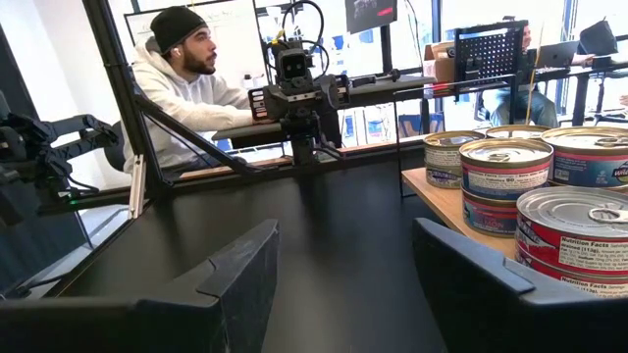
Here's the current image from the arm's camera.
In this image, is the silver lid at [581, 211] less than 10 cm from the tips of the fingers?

No

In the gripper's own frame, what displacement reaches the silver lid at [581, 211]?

Right by 18.8 cm, down by 5.3 cm, forward by 12.0 cm

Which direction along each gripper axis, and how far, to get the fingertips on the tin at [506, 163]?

Right by 16.8 cm, down by 3.9 cm, forward by 19.4 cm

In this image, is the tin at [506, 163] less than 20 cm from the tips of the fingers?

No

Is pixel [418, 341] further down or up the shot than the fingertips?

Down

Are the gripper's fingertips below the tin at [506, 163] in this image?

Yes

